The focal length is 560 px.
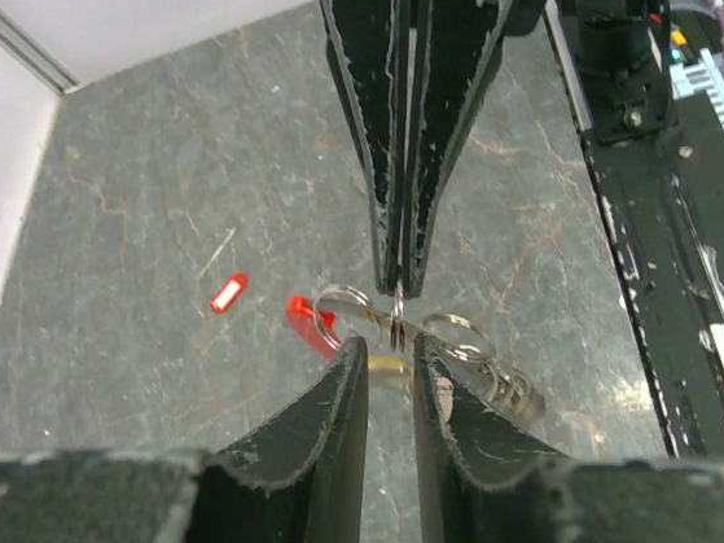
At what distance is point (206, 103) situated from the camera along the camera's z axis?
744mm

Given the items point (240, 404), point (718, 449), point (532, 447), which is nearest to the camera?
point (532, 447)

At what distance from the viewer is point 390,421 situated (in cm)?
45.8

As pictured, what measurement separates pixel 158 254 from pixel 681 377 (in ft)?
1.764

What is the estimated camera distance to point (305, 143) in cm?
64.2

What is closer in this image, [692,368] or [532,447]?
[532,447]

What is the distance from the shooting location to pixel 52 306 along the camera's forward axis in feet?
2.215

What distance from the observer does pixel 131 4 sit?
2.659 feet

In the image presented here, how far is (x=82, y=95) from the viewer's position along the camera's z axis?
866mm

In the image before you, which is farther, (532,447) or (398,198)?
(398,198)

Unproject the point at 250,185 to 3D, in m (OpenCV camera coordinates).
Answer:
(-0.125, -0.096, 0.643)

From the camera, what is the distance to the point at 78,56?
2.903 ft

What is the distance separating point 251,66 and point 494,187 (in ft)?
1.301

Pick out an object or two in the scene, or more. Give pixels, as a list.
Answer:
- red key [308,323]

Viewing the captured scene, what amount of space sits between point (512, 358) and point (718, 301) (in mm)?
159

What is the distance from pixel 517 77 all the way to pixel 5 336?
2.146 feet

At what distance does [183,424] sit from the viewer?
53.3 cm

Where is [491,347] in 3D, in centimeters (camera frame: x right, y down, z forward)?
(10.5, 6.2, 44.6)
